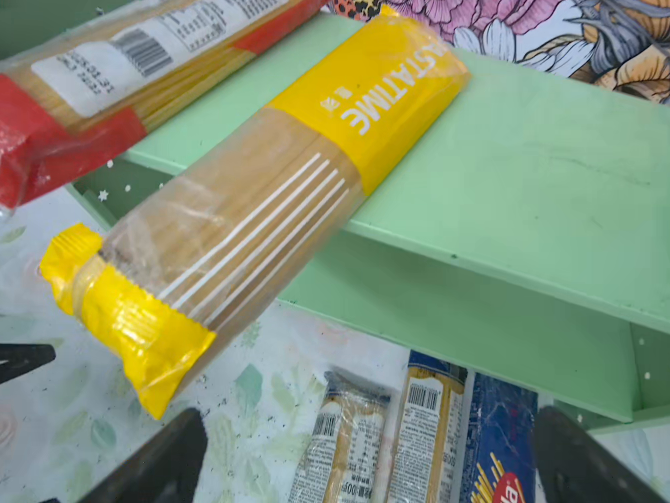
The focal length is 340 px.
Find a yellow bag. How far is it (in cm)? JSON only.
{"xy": [262, 197], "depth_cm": 14.3}
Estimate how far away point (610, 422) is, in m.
0.315
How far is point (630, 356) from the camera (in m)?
0.323
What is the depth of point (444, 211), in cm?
19.5
